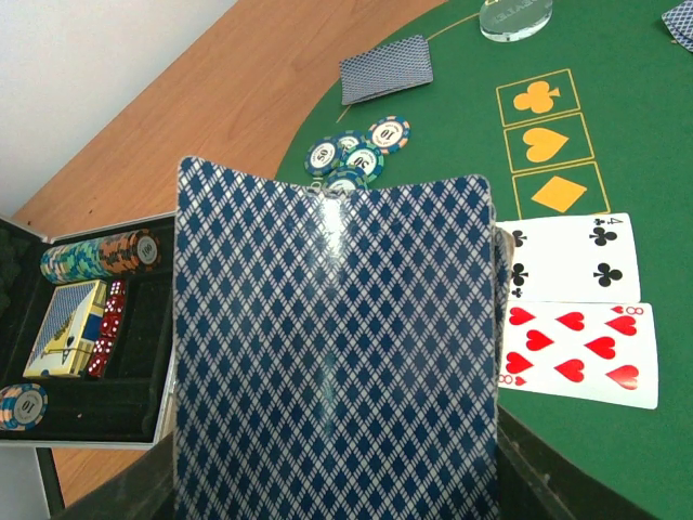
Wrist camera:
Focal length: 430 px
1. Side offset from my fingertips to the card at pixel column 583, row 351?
Looks like 5 inches to the right.
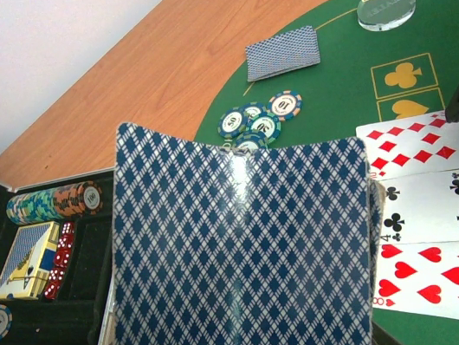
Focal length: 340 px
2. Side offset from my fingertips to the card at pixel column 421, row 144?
Looks like 6 inches to the right.
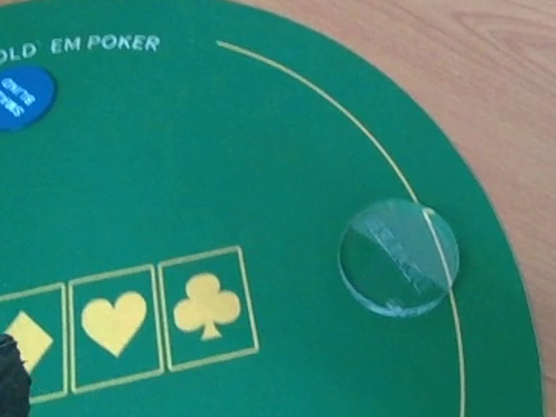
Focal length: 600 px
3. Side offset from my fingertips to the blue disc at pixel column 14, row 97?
Looks like 7 inches to the left.
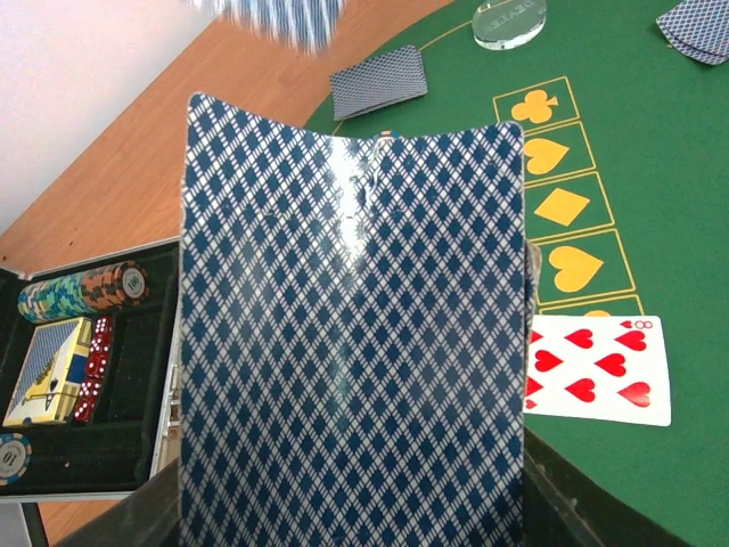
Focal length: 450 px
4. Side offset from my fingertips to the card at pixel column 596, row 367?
Looks like 5 inches to the right.
